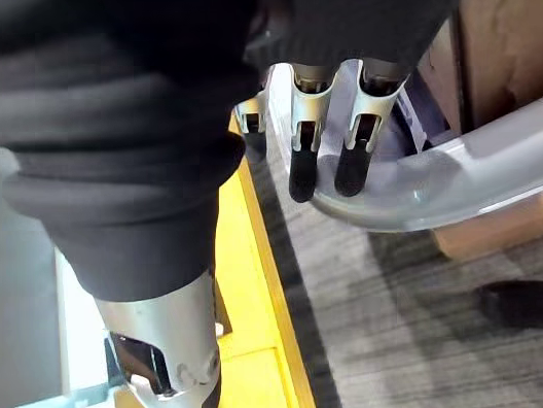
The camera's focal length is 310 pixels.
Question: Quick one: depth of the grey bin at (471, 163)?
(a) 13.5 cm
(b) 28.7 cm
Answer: (a) 13.5 cm

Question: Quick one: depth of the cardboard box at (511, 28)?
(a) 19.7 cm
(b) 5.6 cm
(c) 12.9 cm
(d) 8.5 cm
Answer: (c) 12.9 cm

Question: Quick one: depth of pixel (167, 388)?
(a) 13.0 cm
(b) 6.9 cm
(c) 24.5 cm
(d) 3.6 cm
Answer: (b) 6.9 cm

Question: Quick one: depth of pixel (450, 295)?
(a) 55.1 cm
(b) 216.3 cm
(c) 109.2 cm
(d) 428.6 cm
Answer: (a) 55.1 cm

